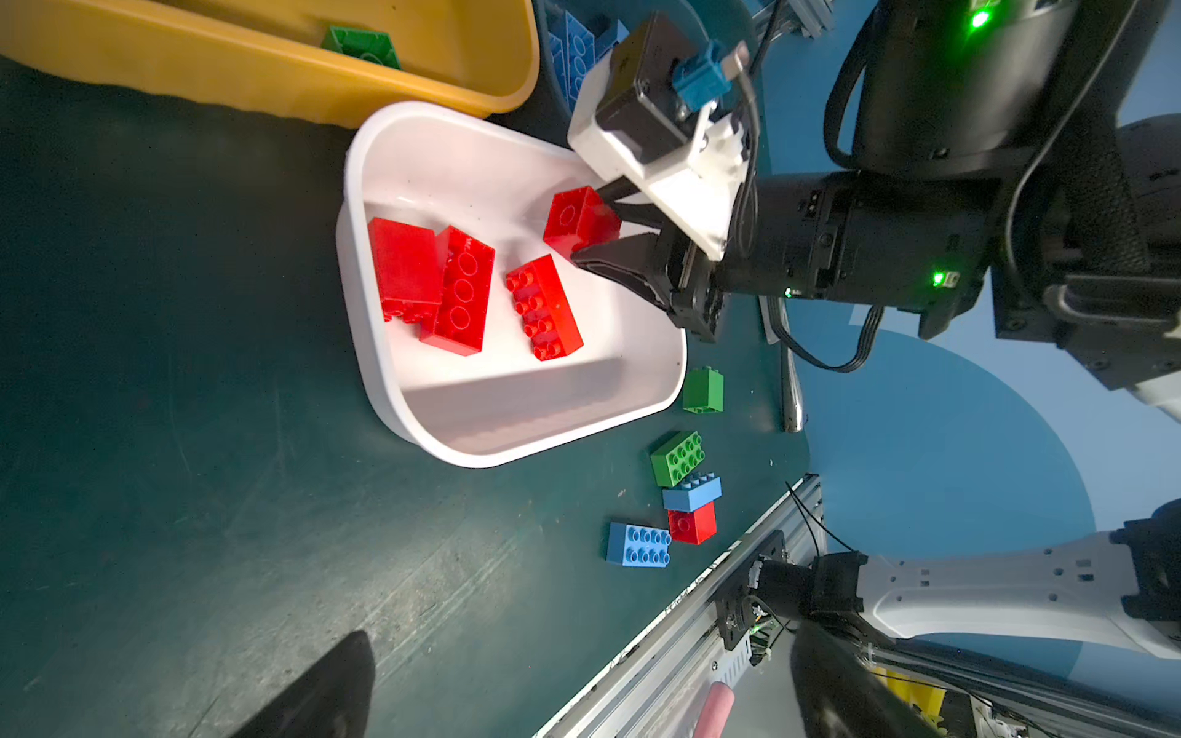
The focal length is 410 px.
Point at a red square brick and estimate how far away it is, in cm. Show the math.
Location: (579, 221)
Edge pixels: (543, 237), (606, 206)
Size in pixels = √((606 − 543)² + (237 − 206)²) = 70 px
Real size ≈ 4.4 cm
Distance = focal length × real size / size in pixels = 410 × 4.4 / 70 = 25.8 cm
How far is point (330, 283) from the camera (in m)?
0.215
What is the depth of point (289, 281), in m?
0.203
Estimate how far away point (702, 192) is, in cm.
18.2
